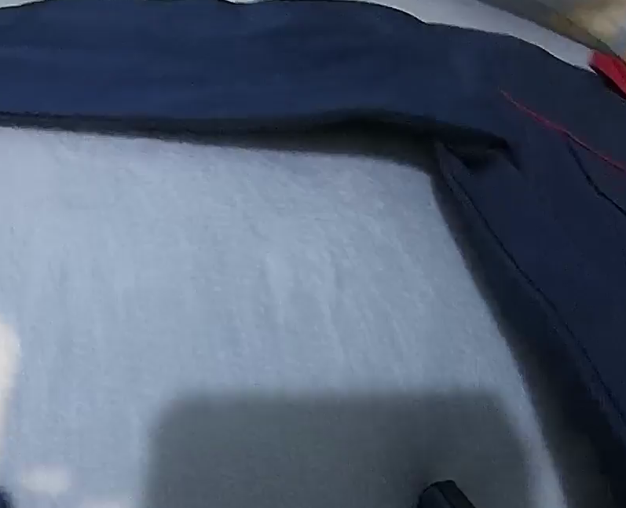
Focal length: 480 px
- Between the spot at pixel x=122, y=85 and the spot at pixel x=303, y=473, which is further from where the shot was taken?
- The spot at pixel x=122, y=85
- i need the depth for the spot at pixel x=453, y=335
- 158 mm
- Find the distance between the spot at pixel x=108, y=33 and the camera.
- 256 mm
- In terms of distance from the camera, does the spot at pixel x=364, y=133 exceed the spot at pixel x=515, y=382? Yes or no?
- Yes
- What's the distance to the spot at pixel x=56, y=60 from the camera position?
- 231 mm
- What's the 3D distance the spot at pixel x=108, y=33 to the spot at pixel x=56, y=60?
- 41 mm
